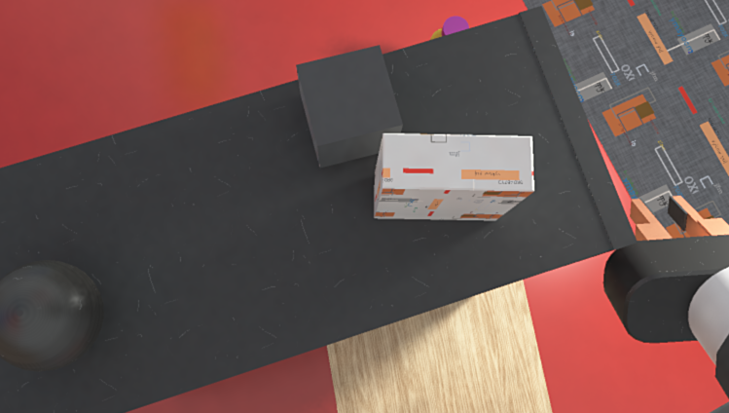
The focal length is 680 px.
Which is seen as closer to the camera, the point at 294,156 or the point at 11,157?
the point at 294,156

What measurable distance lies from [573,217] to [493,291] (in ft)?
1.60

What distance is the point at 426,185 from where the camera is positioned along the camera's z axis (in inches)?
12.47

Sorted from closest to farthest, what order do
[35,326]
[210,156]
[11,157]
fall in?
1. [35,326]
2. [210,156]
3. [11,157]

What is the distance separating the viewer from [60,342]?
13.03 inches

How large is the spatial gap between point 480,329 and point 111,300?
57.3cm

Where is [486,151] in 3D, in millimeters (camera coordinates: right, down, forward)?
(57, -26, 321)

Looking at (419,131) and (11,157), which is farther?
(11,157)

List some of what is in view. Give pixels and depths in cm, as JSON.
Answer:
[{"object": "box", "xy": [452, 175], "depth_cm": 31.8}, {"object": "block", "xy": [348, 104], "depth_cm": 36.0}]

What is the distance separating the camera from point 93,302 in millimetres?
347

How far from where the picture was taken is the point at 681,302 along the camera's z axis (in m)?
0.40

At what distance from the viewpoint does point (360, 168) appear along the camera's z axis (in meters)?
0.40

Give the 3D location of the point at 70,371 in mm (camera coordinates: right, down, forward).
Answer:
(-162, 91, 374)

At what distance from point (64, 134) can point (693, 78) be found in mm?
1712

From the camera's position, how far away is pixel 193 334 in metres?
0.38

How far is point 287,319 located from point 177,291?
0.211 ft

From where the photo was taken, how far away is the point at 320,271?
0.39 m

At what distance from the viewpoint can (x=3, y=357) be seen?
13.15 inches
